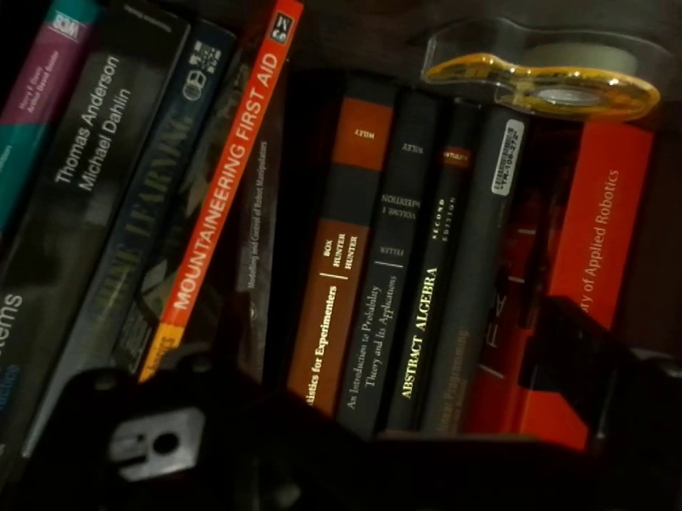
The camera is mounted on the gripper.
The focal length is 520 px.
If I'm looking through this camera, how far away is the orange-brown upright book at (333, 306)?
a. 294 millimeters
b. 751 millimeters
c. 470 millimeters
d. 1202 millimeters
a. 294 millimeters
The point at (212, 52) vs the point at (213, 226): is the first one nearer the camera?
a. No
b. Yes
a. No
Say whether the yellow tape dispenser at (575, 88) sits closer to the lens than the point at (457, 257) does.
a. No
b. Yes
b. Yes
